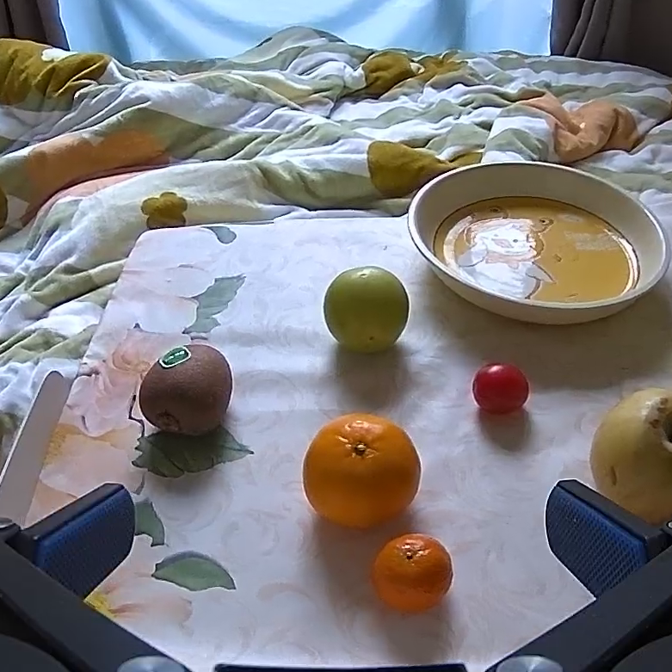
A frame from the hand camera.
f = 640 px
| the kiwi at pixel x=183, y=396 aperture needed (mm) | 51 |
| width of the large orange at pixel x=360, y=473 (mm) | 56 |
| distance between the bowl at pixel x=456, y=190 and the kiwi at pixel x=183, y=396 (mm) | 290 |
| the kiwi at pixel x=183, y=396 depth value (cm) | 34.8 |
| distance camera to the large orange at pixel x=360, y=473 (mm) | 294 |
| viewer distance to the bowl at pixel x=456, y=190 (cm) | 51.3 |
